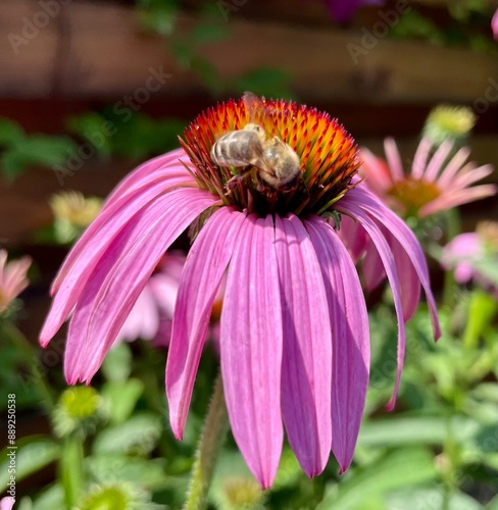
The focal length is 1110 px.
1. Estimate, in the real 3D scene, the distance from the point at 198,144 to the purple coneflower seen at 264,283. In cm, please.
3.3 cm
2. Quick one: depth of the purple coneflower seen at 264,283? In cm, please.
14.9 cm
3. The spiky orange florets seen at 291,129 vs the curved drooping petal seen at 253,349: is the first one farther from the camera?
Yes
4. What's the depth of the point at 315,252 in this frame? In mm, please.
154 mm
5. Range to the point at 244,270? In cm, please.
15.0 cm
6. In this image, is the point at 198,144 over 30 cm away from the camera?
No
